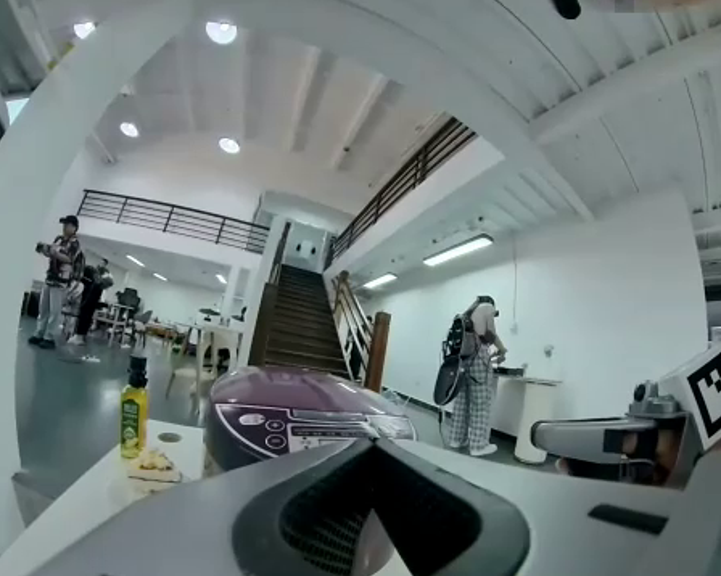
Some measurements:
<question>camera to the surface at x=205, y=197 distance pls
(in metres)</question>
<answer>6.120 metres</answer>
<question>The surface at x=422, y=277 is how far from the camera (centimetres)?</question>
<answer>458.1 centimetres</answer>
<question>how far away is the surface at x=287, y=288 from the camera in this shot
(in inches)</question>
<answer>200.4 inches</answer>
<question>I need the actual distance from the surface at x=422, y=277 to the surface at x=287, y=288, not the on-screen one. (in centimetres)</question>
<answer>279.7 centimetres</answer>
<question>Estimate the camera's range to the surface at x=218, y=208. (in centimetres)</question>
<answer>627.8 centimetres</answer>
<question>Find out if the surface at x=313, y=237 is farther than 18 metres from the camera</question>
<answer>No</answer>
